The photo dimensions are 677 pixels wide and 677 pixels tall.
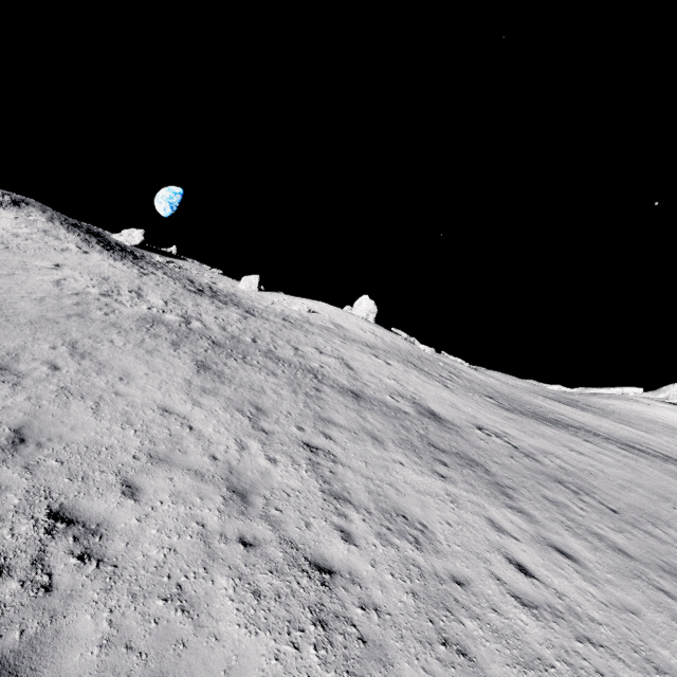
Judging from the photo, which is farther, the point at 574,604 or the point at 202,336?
the point at 202,336

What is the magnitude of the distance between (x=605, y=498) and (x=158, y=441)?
614 inches

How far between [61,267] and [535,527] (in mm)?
27269

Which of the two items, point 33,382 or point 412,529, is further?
point 33,382

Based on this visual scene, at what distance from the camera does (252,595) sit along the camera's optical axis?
4.91 m

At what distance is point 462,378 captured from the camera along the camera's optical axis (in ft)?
105

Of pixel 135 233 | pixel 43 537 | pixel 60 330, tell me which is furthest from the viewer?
pixel 135 233

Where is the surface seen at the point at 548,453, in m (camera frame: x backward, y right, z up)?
(-16.25, 10.08, -5.51)

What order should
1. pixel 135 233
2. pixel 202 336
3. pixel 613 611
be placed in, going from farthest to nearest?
pixel 135 233 → pixel 202 336 → pixel 613 611

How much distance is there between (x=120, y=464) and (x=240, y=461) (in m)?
2.47

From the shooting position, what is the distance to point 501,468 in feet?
41.6

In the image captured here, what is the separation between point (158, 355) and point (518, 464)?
48.2 feet

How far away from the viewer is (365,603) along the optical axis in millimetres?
5406

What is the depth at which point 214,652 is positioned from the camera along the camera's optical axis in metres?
4.05

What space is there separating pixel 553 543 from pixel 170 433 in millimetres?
10177

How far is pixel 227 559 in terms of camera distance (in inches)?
211

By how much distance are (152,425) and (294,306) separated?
97.1ft

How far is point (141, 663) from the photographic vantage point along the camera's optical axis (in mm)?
3711

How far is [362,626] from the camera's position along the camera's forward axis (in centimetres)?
500

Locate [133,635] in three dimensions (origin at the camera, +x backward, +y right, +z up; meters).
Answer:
(-3.95, -2.39, -3.46)

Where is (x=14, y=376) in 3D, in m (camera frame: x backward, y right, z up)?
(-8.34, -7.99, -0.93)

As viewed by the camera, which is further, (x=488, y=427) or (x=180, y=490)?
(x=488, y=427)

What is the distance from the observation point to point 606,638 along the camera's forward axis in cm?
627
